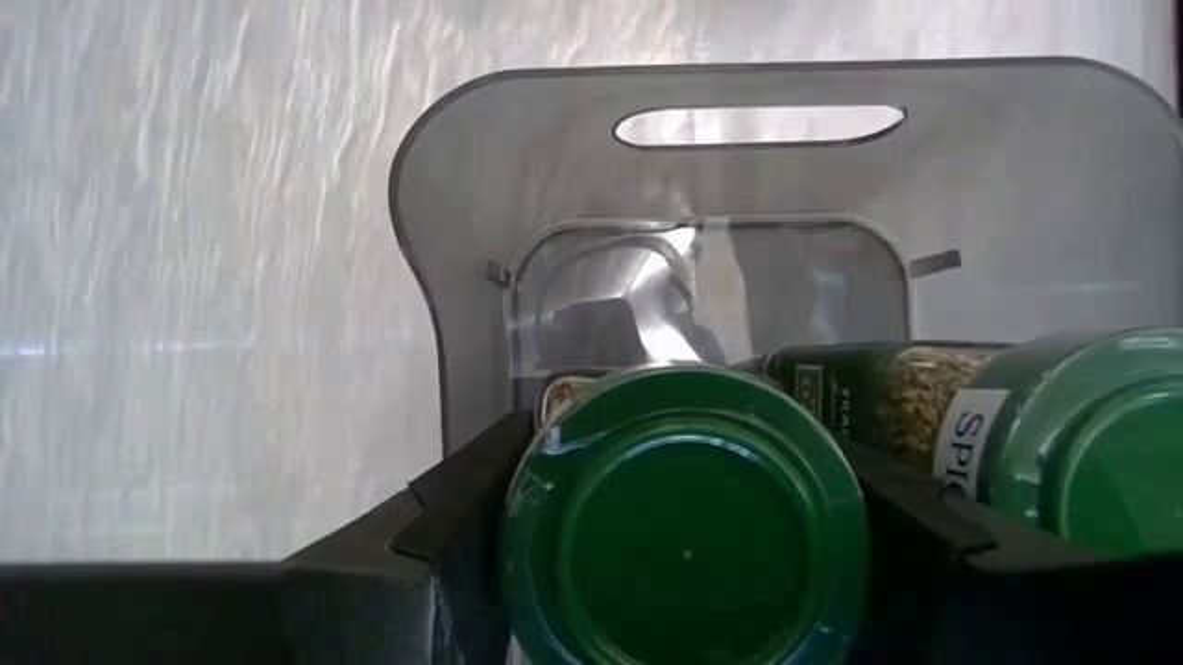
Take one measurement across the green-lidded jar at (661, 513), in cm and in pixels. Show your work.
Real size ≈ 4.2 cm
Edges: (503, 513), (865, 513)
Apparent size = 865 - 503 = 362 px
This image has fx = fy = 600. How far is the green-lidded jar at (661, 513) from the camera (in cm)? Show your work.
Distance from the camera = focal length * real size / apparent size = 600 * 4.2 / 362 = 7.0 cm
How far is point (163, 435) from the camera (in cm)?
18.1
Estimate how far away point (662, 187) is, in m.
0.156
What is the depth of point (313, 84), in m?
0.187
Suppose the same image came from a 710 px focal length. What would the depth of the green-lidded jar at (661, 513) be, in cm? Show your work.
Distance from the camera = focal length * real size / apparent size = 710 * 4.2 / 362 = 8.2 cm
